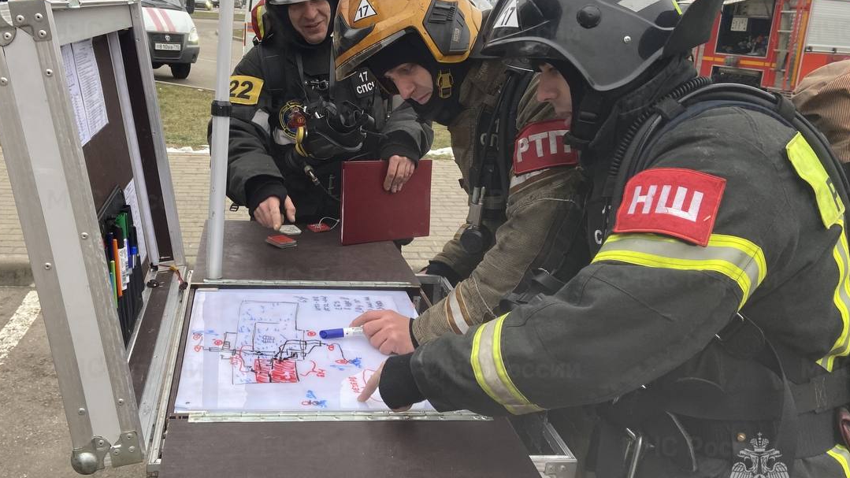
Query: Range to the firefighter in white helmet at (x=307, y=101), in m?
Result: 2.63 meters.
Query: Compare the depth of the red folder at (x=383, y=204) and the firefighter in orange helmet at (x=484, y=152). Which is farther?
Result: The red folder.
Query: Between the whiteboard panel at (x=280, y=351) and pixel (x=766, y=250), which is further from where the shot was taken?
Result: The whiteboard panel at (x=280, y=351).
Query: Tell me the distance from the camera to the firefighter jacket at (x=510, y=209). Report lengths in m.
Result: 1.79 meters.
